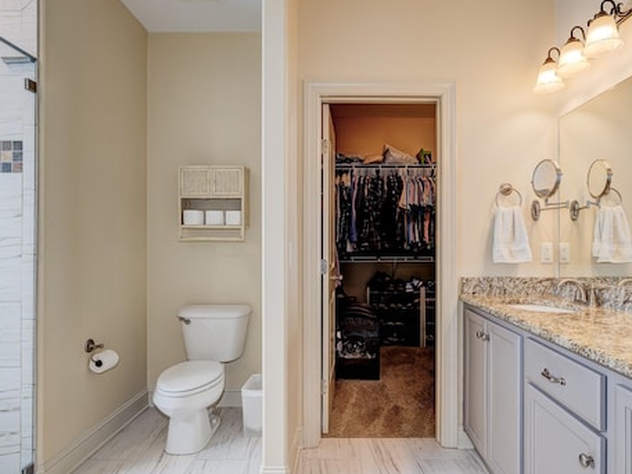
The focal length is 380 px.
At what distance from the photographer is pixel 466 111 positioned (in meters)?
2.19

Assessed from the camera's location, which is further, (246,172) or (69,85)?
(246,172)

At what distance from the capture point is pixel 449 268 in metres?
2.16

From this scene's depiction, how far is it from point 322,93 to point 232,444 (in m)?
2.12

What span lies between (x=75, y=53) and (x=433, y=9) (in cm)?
201

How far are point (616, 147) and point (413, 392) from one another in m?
2.16

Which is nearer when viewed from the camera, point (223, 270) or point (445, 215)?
point (445, 215)

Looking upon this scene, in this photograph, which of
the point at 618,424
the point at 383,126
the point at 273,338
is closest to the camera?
the point at 618,424

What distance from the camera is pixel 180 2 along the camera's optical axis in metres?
2.50

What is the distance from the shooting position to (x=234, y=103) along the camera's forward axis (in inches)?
110

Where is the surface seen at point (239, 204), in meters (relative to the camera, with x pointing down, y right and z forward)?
(-0.23, -0.54, 2.76)

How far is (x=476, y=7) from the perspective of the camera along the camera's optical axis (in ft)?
7.24

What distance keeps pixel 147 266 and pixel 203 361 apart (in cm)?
82

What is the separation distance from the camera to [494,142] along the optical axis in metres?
2.18

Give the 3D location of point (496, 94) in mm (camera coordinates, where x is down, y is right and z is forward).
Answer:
(-846, 1084, 2183)

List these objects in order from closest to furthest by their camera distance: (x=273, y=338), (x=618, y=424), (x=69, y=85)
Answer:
(x=618, y=424) → (x=273, y=338) → (x=69, y=85)

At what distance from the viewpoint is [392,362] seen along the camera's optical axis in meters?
3.65

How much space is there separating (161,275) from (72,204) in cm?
85

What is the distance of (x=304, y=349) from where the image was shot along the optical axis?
2.19 meters

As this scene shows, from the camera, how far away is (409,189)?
12.2 feet

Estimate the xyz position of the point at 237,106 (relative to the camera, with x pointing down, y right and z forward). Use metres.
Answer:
(-0.94, -0.55, 2.80)

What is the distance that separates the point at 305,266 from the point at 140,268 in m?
1.28
